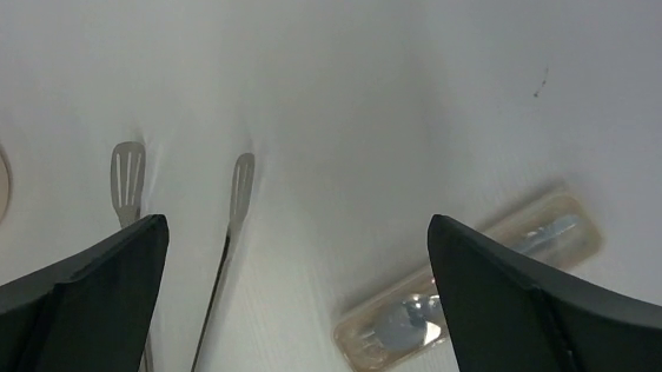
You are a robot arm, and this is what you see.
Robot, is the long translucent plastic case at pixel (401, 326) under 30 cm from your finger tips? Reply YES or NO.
YES

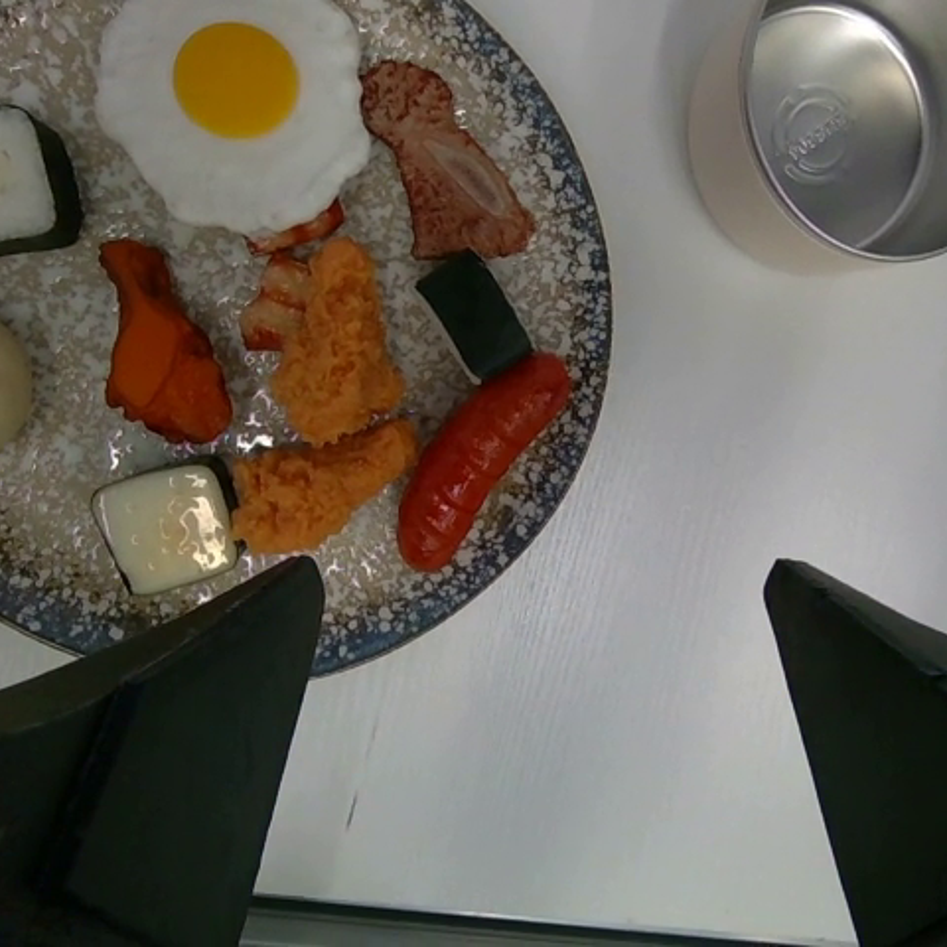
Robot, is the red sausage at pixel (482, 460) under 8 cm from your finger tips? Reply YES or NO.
NO

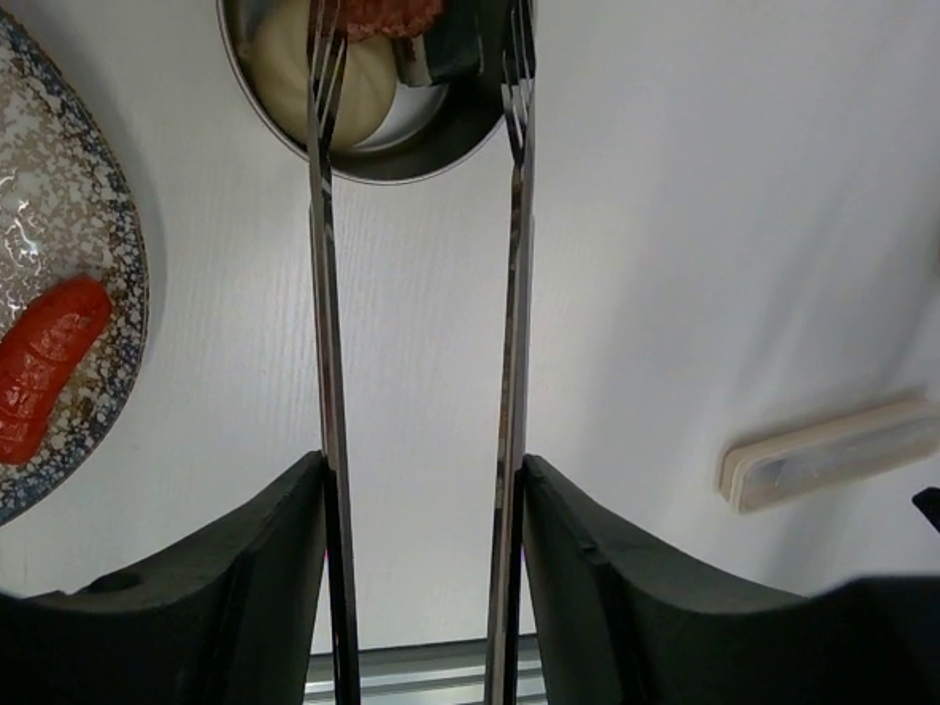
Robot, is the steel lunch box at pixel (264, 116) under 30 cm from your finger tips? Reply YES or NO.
YES

